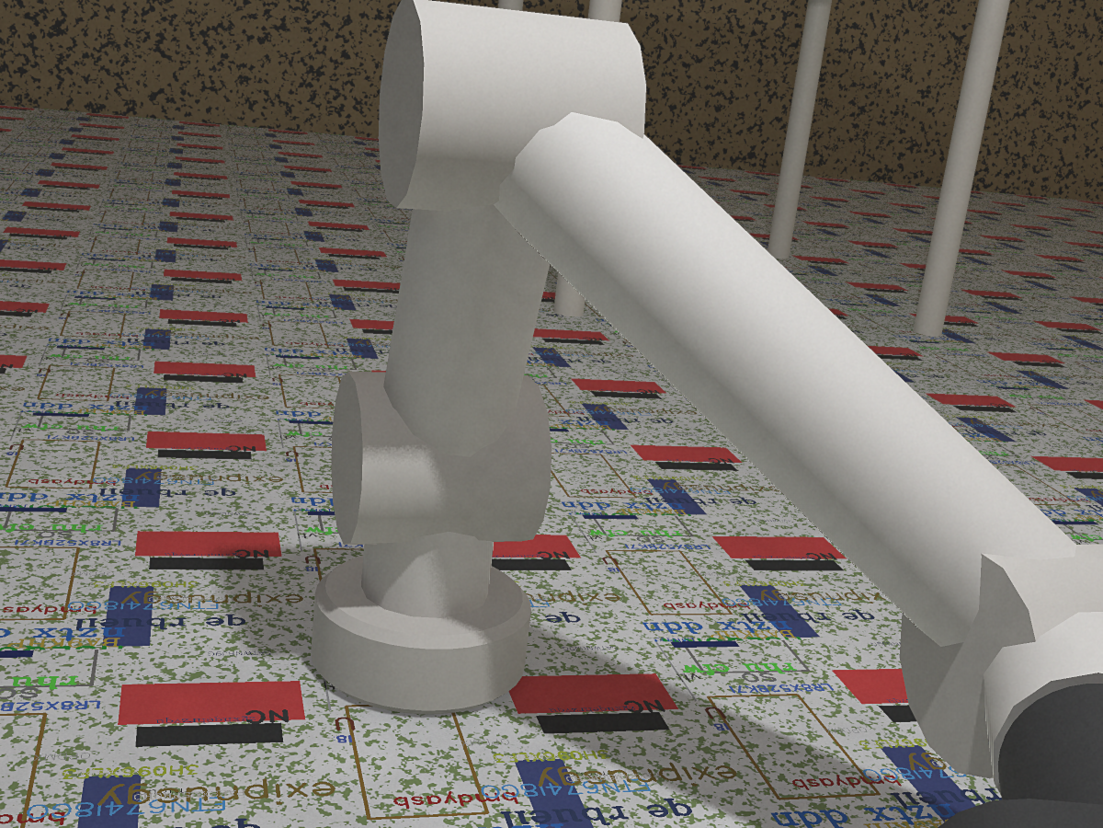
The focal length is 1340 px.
[request] Checking: how far is the spot at (549, 288) from my camera right now, in centimetres?
[reply] 135.4 centimetres
[request] What's the range from the camera to the spot at (762, 454), in centimetres?
[reply] 42.3 centimetres
[request] Between the spot at (1063, 732) and the spot at (414, 593), which is further from where the shot was taken?
[reply] the spot at (414, 593)
[request] which one closer to camera, the spot at (456, 665) or the spot at (728, 418)?
[reply] the spot at (728, 418)
[request] How far back from the lens is the spot at (381, 394), in centimetres?
[reply] 51.5 centimetres
